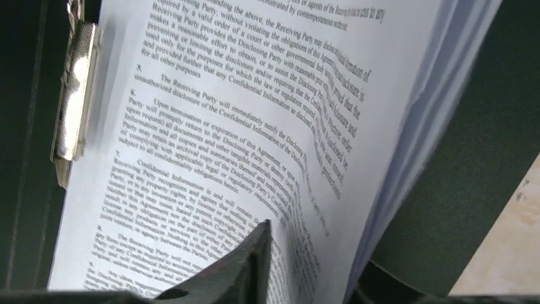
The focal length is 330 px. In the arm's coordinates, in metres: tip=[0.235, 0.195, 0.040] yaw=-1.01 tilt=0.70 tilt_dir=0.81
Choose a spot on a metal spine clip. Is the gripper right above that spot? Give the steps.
Metal spine clip: at (84, 39)
Spot straight below the gripper: (297, 225)
Error right in the image ≈ -0.105 m
Error up in the image ≈ 0.085 m
Image right, in the arm's axes = (cos(yaw), sin(yaw)) = (cos(-1.01), sin(-1.01)) = (0.532, -0.847)
Image up, in the arm's axes = (-sin(yaw), cos(yaw)) = (0.847, 0.532)
Move = error right · image right + error up · image up = -0.105 · (0.532, -0.847) + 0.085 · (0.847, 0.532) = (0.016, 0.134) m
New position = tip + move = (0.235, 0.195) + (0.016, 0.134) = (0.251, 0.329) m
Distance to move = √(0.016² + 0.134²) = 0.135 m
Lined up (within 0.02 m)? 0.135 ≥ 0.02, so no
